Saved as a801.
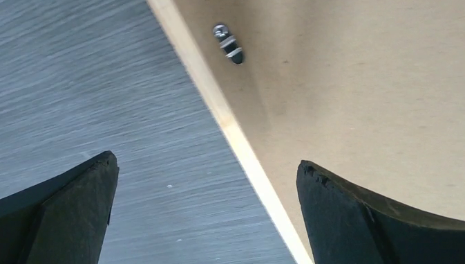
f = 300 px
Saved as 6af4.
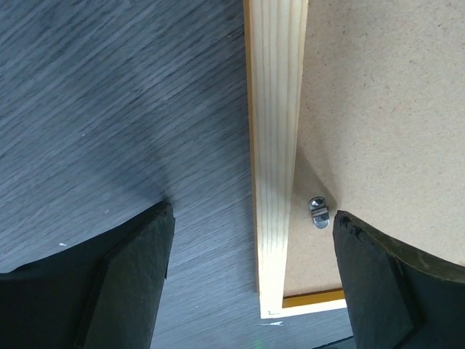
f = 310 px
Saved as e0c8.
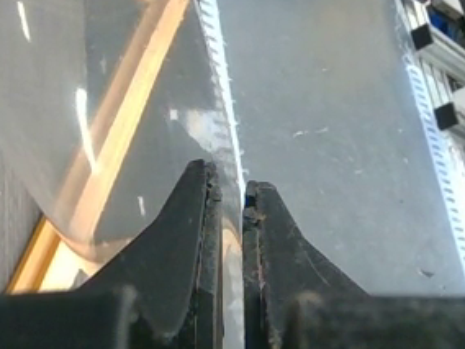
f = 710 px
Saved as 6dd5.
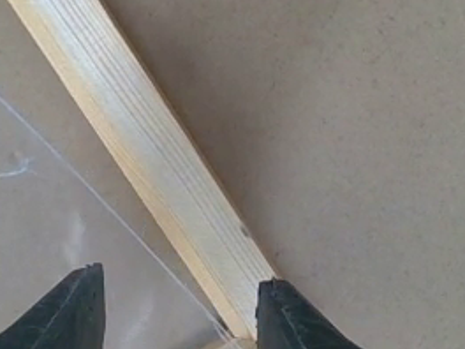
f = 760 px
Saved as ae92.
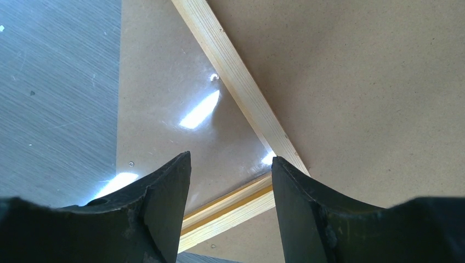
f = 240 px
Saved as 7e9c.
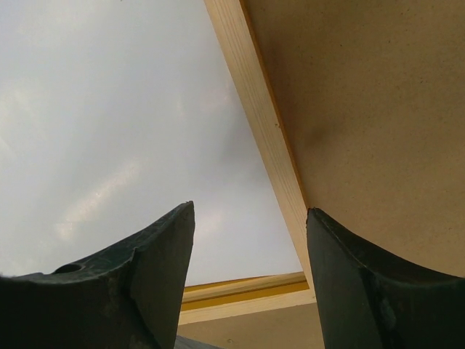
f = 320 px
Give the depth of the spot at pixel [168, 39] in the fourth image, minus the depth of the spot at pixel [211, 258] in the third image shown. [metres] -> 0.099
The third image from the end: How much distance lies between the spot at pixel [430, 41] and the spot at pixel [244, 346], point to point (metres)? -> 0.099
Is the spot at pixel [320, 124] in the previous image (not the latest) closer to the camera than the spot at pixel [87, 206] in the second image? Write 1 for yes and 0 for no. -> 0
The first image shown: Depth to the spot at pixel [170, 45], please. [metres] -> 0.170
